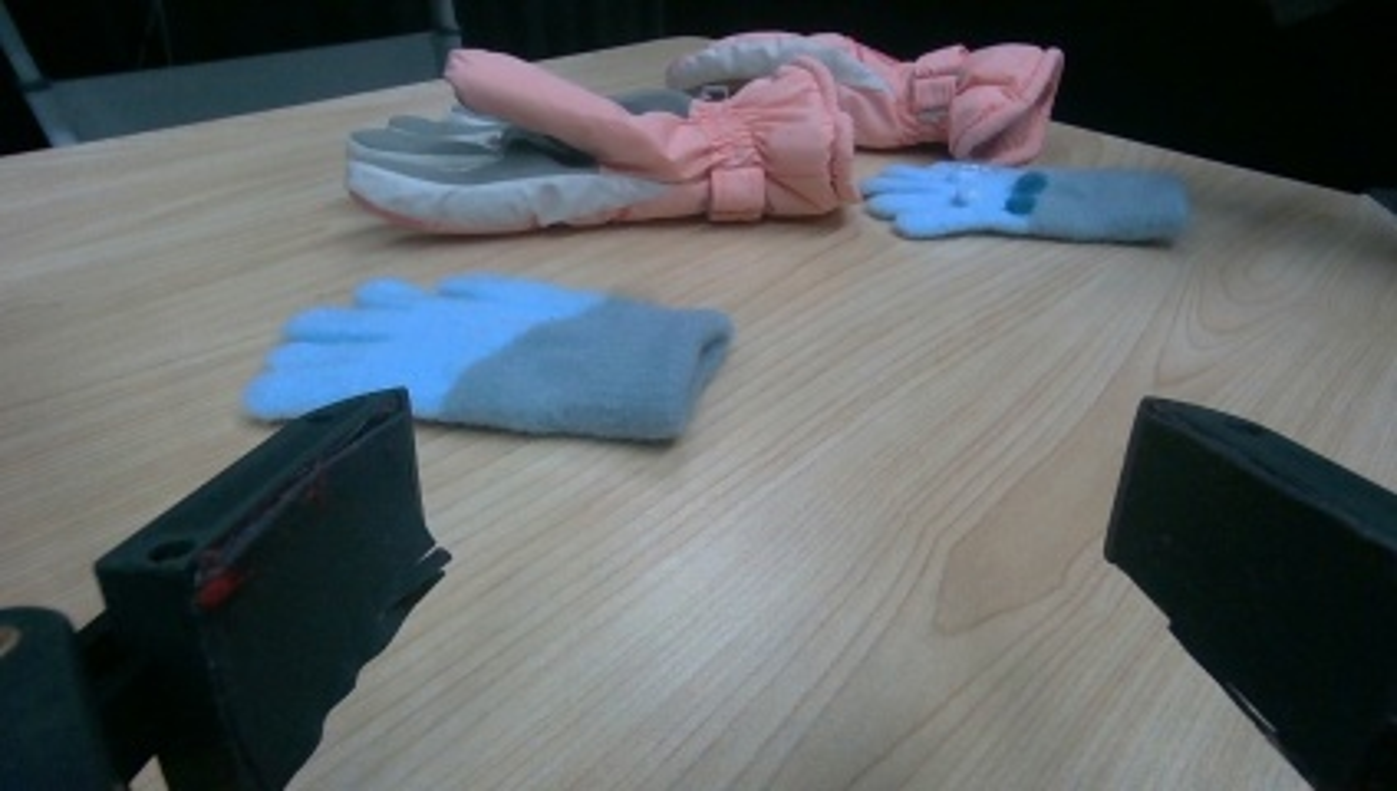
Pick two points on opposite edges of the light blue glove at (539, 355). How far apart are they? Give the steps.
Actual size: about 13.5 cm
Opposite edges: (284, 342), (718, 365)
Size in the image = sqrt((718 - 284)^2 + (365 - 342)^2) = 435 px
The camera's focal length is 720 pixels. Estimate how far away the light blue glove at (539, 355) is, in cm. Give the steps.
Distance from the camera = focal length * actual size / size in the image = 720 * 13.5 / 435 = 22.3 cm
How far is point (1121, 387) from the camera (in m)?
0.219
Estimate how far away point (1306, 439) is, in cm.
20.0
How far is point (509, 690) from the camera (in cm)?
13.6
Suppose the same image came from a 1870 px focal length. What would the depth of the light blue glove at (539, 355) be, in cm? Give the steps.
Distance from the camera = focal length * actual size / size in the image = 1870 * 13.5 / 435 = 58.0 cm
